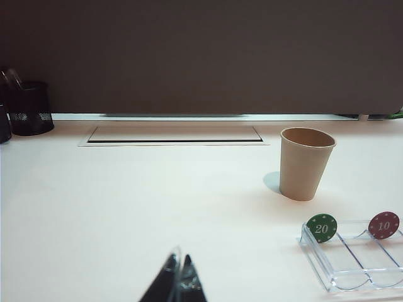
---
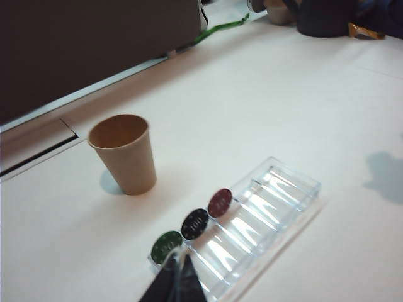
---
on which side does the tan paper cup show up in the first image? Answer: right
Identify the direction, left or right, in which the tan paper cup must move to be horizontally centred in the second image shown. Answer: right
